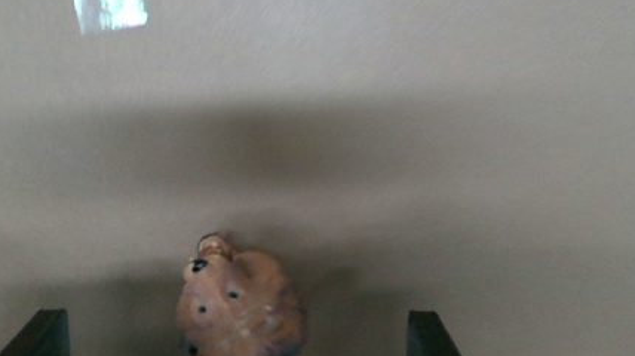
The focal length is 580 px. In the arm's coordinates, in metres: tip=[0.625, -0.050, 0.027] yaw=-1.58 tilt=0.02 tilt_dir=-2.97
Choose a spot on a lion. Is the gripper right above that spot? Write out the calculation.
Lion: at (236, 337)
Going straight down, the gripper lands at: (240, 324)
Error right in the image ≈ 0.002 m
Error up in the image ≈ 0.010 m, ignoring height (the point only appears below the landing spot because of the viewpoint)
Image right, in the arm's axes = (cos(yaw), sin(yaw)) = (cos(-1.58), sin(-1.58)) = (-0.009, -1.000)
Image up, in the arm's axes = (-sin(yaw), cos(yaw)) = (1.000, -0.009)
Move = error right × image right + error up × image up = 0.002 × (-0.009, -1.000) + 0.010 × (1.000, -0.009) = (0.010, -0.002) m
Goal = tip + move = (0.625, -0.050) + (0.010, -0.002) = (0.635, -0.052) m
Length of the move = √(0.010² + (-0.002)²) = 0.010 m
Lined up (within 0.02 m)? 0.010 < 0.02, so yes
